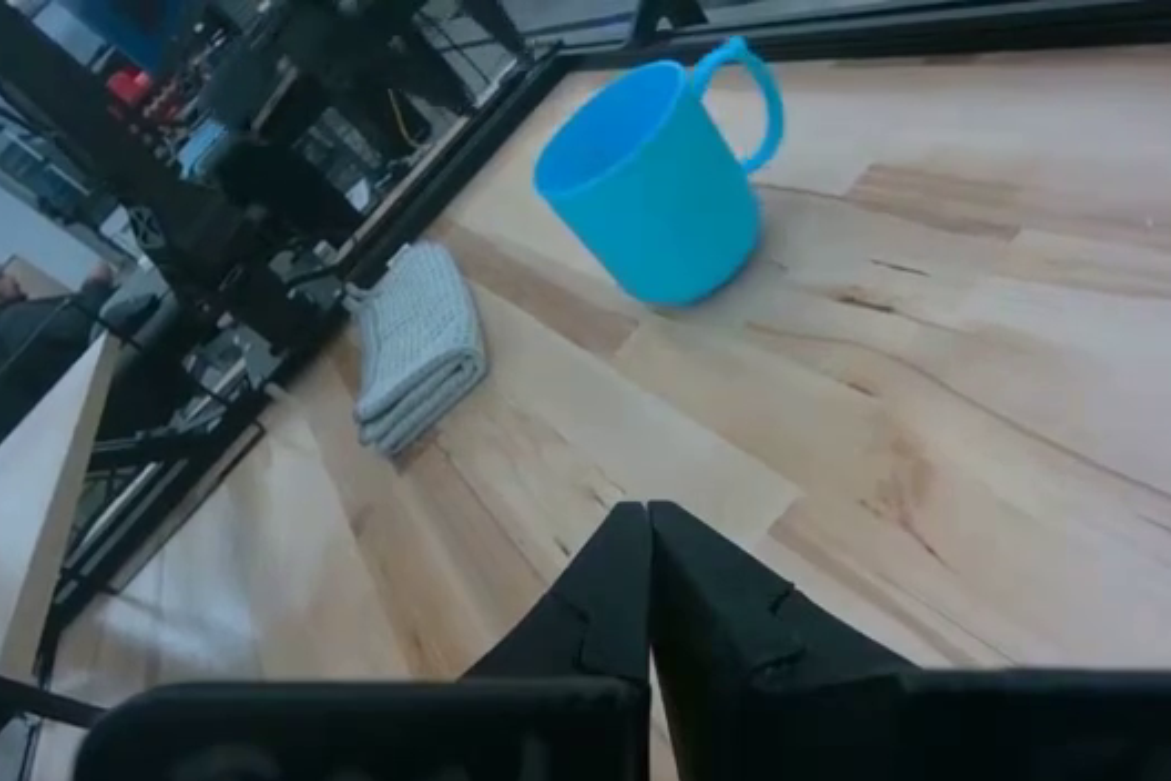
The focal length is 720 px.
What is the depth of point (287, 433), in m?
0.61
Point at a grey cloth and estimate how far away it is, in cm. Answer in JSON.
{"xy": [420, 325], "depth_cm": 51.0}
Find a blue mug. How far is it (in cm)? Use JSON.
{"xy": [642, 176], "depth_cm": 31.5}
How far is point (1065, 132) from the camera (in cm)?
28.7
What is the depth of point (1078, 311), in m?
0.24
